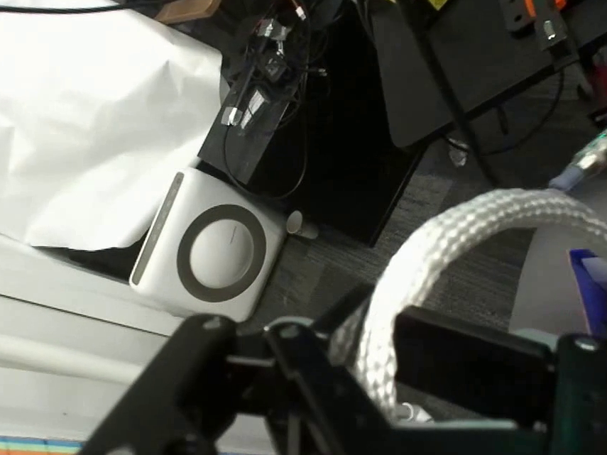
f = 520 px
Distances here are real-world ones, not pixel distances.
Operator: what is distance between the point at (37,326) and the point at (42,91)
Robot: 0.73 m
Operator: depth from camera for the point at (539,167)
Robot: 1.32 m
Operator: I need the actual distance from the point at (139,154) to the point at (51,307), not the on-screen one.
Robot: 0.58 m
Operator: how far is it the point at (505,143) to the point at (228,150)
Robot: 0.74 m
